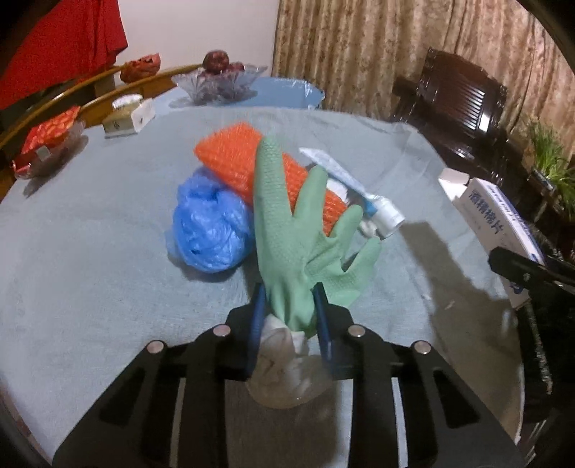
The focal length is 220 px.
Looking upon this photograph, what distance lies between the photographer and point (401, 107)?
98.1 cm

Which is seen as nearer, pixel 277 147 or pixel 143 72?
pixel 277 147

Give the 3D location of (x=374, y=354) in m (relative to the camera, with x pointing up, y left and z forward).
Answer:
(-0.040, -0.028, 0.063)

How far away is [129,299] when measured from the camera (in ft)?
0.46

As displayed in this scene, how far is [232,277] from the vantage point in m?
0.16

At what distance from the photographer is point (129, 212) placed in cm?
20.2

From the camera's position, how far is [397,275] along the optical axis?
0.561ft

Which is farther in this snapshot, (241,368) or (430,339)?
(430,339)

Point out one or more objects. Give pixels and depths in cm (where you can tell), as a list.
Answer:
- orange ribbed foam sleeve (234,158): 14.4 cm
- squeezed white toothpaste tube (386,215): 18.6 cm
- grey-blue tablecloth (90,252)
- crumpled blue plastic bag (208,227): 13.8 cm
- limp mint-green textured rubber glove (306,230): 12.8 cm

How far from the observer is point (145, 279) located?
0.15 metres

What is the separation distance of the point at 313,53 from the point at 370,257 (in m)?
2.29

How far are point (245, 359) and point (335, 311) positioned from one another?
0.145 feet

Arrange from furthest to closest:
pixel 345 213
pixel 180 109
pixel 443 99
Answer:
pixel 443 99 → pixel 180 109 → pixel 345 213

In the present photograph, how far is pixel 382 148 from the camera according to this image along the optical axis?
1.057 ft

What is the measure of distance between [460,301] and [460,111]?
1.70 m

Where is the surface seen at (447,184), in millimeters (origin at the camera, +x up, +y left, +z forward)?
(44, -136, 151)

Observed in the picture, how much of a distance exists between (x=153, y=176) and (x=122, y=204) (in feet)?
0.20

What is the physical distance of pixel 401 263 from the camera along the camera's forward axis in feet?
0.59
